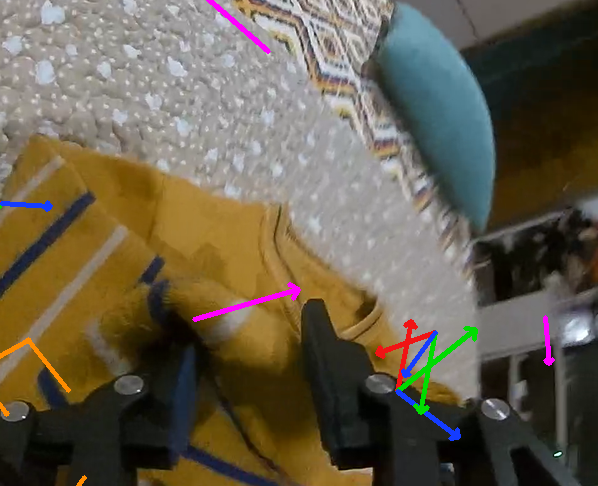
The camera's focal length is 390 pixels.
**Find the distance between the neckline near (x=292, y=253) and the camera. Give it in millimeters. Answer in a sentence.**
The camera is separated from the neckline near (x=292, y=253) by 271 mm.

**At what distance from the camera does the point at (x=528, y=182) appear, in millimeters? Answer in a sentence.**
Relative to the camera, the point at (x=528, y=182) sits at a depth of 2428 mm.

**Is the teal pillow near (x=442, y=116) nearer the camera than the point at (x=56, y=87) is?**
no

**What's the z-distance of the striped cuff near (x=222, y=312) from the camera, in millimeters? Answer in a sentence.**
The depth of the striped cuff near (x=222, y=312) is 102 mm.

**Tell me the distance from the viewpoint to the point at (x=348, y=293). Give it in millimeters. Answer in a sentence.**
The range from the camera to the point at (x=348, y=293) is 323 mm.

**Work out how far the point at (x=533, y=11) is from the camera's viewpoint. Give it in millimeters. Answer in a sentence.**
The scene depth at the point at (x=533, y=11) is 1466 mm.

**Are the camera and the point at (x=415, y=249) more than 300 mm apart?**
yes

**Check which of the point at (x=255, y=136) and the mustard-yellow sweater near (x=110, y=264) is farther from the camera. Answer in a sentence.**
Seen from the camera, of the point at (x=255, y=136) and the mustard-yellow sweater near (x=110, y=264) the further one is the point at (x=255, y=136).

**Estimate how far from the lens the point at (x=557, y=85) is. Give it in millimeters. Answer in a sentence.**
The point at (x=557, y=85) is at a depth of 2515 mm.

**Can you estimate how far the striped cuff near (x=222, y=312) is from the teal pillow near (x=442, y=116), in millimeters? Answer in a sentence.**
As the crow flies, the teal pillow near (x=442, y=116) to the striped cuff near (x=222, y=312) is 620 mm.

